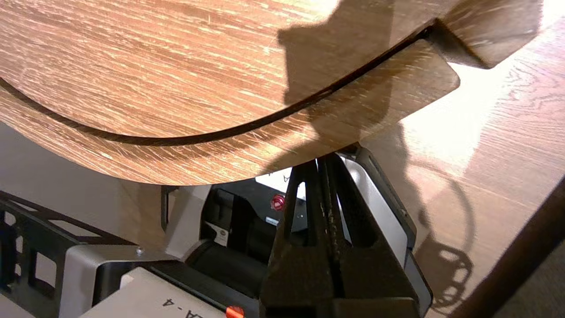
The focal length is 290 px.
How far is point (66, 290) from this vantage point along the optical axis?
363 millimetres

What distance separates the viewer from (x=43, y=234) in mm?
374

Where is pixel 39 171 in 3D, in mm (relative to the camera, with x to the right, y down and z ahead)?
(-655, 28, 752)

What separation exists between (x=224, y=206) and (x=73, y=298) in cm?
29.6

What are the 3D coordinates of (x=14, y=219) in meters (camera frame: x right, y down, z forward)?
(-0.374, 0.081, 0.390)

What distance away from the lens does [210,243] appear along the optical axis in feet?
1.579

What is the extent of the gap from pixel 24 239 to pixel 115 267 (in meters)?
0.157

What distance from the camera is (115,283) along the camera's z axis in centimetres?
35.2

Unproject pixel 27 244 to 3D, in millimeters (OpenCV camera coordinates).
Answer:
(-354, 116, 387)

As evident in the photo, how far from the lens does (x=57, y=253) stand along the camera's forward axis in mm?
367

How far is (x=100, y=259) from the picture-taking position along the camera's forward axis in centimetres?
34.6

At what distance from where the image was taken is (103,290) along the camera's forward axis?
35.1cm

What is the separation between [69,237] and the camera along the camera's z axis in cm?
36.1

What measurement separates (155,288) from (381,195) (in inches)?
14.80

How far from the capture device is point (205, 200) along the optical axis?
1.943 feet
